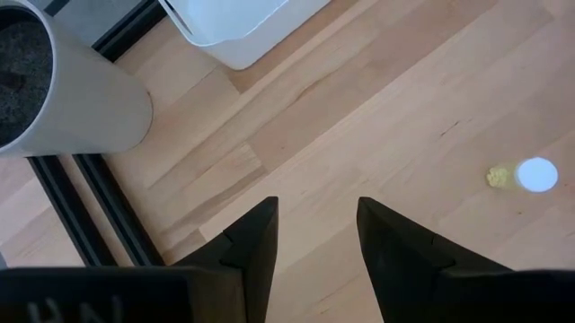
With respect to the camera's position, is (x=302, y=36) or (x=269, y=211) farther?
(x=302, y=36)

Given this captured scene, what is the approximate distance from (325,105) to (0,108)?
0.983 feet

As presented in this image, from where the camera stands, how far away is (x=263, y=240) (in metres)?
0.08

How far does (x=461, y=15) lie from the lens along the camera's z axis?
0.975 feet

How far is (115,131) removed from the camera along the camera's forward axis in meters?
0.31

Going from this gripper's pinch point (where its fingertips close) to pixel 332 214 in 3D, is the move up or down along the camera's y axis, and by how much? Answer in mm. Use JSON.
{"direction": "down", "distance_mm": 34}

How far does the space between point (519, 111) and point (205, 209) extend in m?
0.34

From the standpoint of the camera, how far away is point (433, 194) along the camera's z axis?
292mm

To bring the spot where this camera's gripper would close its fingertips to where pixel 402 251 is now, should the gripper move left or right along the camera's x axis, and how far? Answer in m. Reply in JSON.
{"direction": "right", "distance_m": 0.017}

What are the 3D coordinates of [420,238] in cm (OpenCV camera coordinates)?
(3.2, 1.8, 7.2)

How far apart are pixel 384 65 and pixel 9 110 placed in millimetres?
354

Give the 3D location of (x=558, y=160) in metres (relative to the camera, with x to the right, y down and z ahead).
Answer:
(0.255, -0.004, 0.273)

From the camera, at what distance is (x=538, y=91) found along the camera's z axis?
280 mm

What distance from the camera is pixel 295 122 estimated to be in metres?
0.32

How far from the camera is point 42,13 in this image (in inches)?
8.93

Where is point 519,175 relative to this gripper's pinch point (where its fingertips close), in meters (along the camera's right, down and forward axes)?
(0.169, -0.011, 0.115)

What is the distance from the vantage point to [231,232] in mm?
77

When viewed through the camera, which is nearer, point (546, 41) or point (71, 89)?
point (71, 89)

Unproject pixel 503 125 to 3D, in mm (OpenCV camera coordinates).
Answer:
(210, -39, 284)

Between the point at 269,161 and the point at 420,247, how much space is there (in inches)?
10.45

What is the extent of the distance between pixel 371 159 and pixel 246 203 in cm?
14.5

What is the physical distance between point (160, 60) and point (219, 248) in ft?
1.17

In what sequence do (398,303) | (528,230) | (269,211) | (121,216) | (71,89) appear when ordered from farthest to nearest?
(121,216) > (528,230) > (71,89) > (269,211) > (398,303)

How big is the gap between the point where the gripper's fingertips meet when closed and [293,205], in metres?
0.21

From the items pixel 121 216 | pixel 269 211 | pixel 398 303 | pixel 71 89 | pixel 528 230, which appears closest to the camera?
pixel 398 303

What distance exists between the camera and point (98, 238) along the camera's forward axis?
1.146ft

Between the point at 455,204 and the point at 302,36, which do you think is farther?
the point at 302,36
